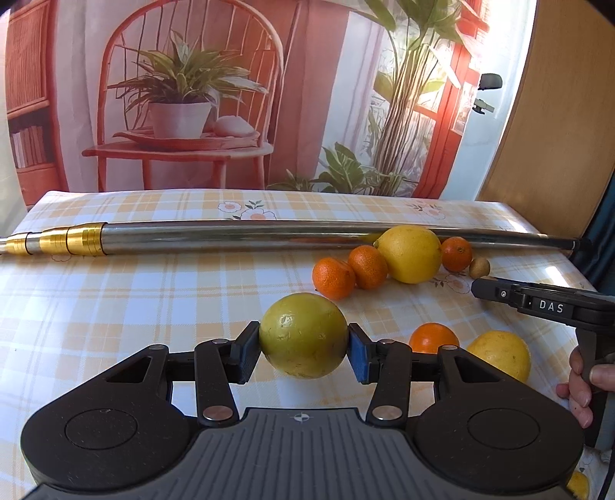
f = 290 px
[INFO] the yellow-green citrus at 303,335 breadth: 1.7 inches
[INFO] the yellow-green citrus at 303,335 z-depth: 4.9 inches
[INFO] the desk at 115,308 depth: 7.3 inches
